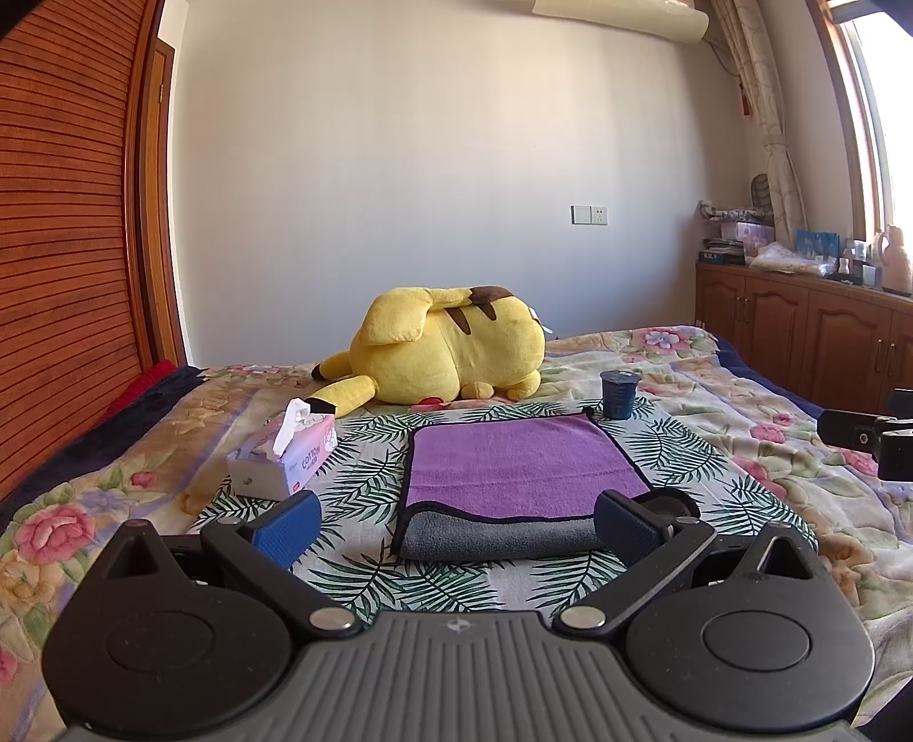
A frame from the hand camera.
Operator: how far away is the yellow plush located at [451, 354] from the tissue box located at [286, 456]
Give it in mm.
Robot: Looks like 424 mm.
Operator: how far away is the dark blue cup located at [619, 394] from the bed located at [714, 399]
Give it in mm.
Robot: Looks like 286 mm.
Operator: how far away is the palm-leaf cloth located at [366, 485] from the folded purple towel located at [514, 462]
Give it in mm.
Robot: Looks like 188 mm.
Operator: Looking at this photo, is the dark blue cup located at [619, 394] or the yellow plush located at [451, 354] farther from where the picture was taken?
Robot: the yellow plush
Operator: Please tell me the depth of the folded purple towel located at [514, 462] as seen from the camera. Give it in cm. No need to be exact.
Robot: Roughly 53 cm from the viewpoint.
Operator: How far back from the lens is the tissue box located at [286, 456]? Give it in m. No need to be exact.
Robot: 0.46 m or so.
